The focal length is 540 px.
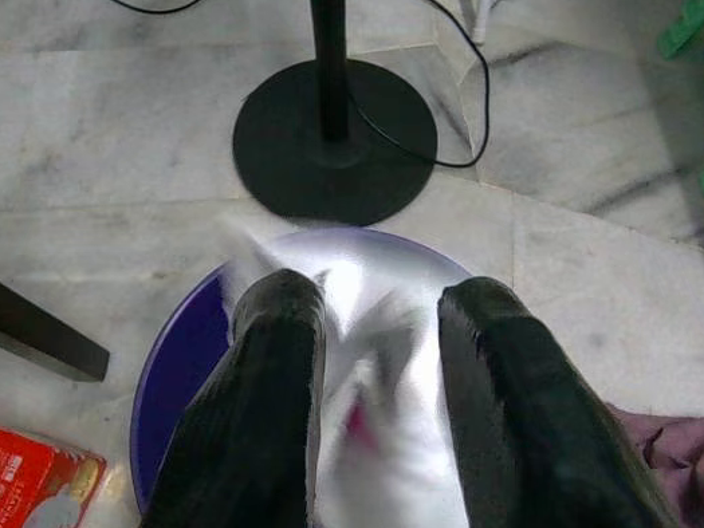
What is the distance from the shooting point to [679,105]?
83.6 cm

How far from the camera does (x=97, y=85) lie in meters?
0.822

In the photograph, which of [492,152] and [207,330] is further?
[492,152]

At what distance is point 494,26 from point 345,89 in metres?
0.344

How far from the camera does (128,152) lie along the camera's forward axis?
774 millimetres

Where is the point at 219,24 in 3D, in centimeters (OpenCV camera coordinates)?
(-21.3, -38.3, 87.1)

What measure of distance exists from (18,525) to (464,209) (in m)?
0.606

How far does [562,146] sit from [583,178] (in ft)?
0.191

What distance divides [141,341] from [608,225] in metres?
0.623

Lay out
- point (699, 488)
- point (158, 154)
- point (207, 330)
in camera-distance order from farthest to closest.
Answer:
point (158, 154) → point (699, 488) → point (207, 330)

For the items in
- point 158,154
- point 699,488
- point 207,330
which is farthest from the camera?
point 158,154

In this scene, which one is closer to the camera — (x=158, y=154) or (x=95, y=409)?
(x=95, y=409)

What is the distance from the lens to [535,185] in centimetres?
76.3

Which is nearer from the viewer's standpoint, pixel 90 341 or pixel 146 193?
pixel 90 341

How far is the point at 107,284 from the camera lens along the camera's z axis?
2.265 feet

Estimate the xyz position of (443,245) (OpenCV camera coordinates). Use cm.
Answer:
(11.8, -2.3, 71.9)

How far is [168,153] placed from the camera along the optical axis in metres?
0.774

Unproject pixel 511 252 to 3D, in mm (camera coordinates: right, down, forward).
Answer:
(207, -14, 719)

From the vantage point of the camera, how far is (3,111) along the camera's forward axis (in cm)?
80.2

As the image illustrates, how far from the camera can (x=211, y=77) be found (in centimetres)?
83.0

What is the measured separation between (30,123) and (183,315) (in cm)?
61.2

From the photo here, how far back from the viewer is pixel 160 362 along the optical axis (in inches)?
13.95

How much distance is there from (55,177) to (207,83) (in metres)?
0.259
